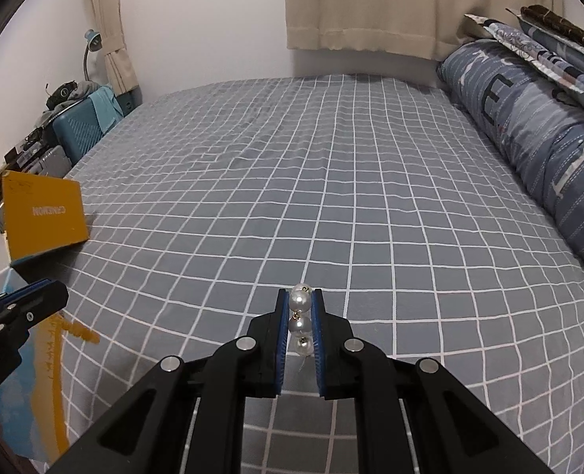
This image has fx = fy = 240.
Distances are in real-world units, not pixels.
line length the spot at (445,291) to the spot at (110,207)	60.2 cm.
the spot at (445,291) camera depth	22.5 cm.
farther from viewpoint the spot at (110,207) vs the spot at (429,341)	The spot at (110,207).
front-most of the spot at (473,277), the spot at (502,155)	The spot at (473,277).
the spot at (467,384) vs the spot at (414,169) nearer	The spot at (467,384).
